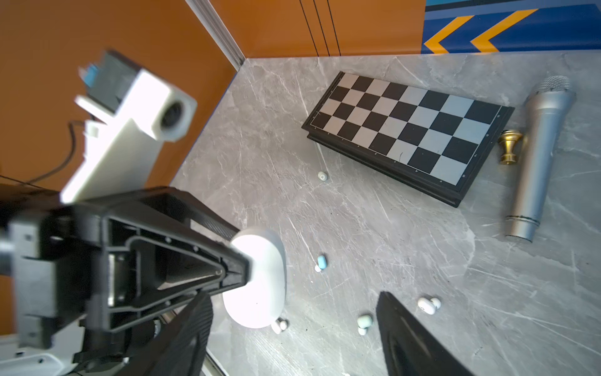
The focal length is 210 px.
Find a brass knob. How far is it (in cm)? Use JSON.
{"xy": [509, 146], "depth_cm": 31.5}
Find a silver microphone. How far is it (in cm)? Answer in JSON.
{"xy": [537, 153], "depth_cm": 28.6}
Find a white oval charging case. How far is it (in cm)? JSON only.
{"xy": [258, 277], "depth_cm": 12.8}
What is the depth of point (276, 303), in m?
0.133
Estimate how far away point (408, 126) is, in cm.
37.1
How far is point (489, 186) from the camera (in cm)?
32.1
